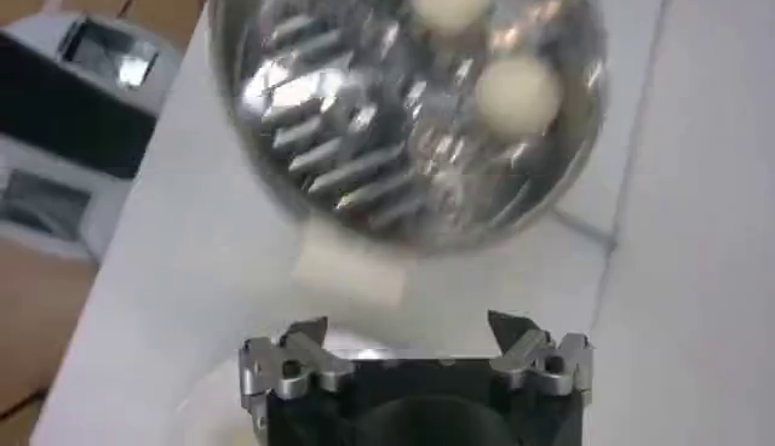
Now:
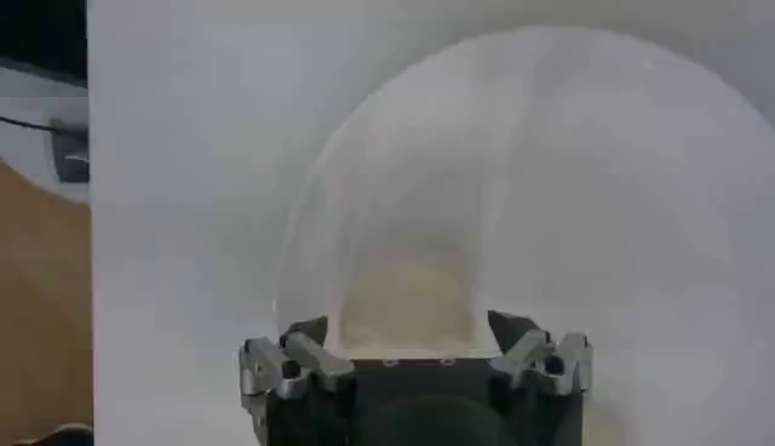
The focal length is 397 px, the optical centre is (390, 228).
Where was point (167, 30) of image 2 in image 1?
[153, 263]
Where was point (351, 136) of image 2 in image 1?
[234, 359]
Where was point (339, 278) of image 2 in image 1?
[204, 429]
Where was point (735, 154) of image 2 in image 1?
hidden
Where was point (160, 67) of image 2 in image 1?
[142, 281]
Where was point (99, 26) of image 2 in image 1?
[114, 249]
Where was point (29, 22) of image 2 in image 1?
[39, 117]
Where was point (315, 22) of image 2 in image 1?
[237, 283]
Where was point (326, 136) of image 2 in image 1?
[223, 346]
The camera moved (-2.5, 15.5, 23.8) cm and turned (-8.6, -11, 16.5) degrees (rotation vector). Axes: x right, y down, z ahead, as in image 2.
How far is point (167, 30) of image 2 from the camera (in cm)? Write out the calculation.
In image 1: (153, 263)
Lens distortion: small
Without the rotation = (153, 263) rotated by (8.6, 11, -16.5) degrees = (257, 253)
Parallax in y = 253 - 30 = 223 px
Pixels from centre = 253 - 228 = 25 px
Depth = (focal length × move down - pixels from centre × move ahead) / parallax = (397 × 15.5 - 25 × 23.8) / 223 = (6153.5 - 595) / 223 = 5558.5 / 223 = 24.9 cm
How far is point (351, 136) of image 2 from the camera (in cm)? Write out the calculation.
In image 1: (234, 359)
Lens distortion: small
Without the rotation = (234, 359) rotated by (8.6, 11, -16.5) degrees = (351, 317)
Parallax in y = 317 - 136 = 181 px
Pixels from centre = 317 - 228 = 89 px
Depth = (focal length × move down - pixels from centre × move ahead) / parallax = (397 × 15.5 - 89 × 23.8) / 181 = (6153.5 - 2118.2) / 181 = 4035.3 / 181 = 22.3 cm
